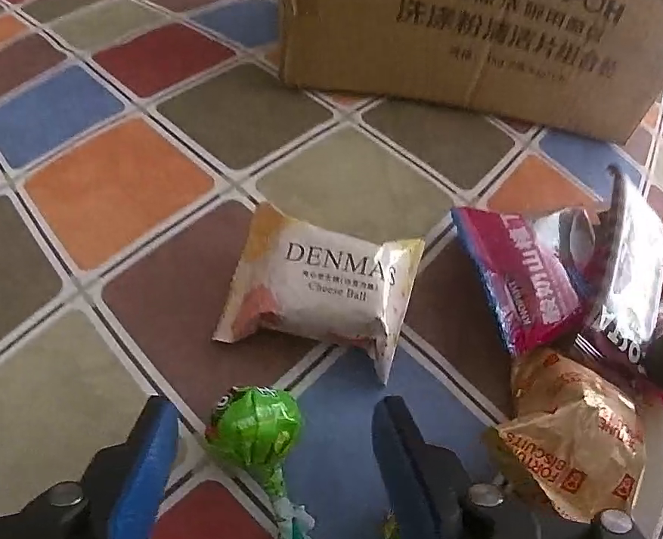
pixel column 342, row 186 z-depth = 194 millimetres
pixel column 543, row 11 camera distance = 184 millimetres
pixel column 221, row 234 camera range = 171 millimetres
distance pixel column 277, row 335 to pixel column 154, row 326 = 41 millimetres
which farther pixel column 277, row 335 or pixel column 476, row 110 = Pixel column 476, row 110
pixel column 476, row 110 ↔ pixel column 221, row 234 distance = 162 millimetres
